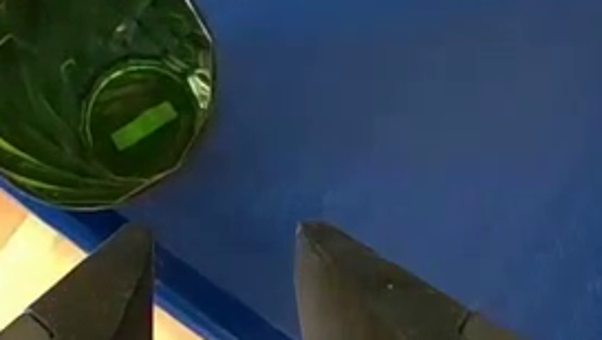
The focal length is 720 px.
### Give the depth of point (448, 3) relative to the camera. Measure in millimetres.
The depth is 358 mm.

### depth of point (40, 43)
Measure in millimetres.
271 mm.

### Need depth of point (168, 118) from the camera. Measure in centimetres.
Depth: 33 cm.

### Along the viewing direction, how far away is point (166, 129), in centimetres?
Somewhere near 33 cm.

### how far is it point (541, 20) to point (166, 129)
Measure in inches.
My estimate is 7 in.

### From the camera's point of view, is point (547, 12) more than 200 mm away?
Yep.

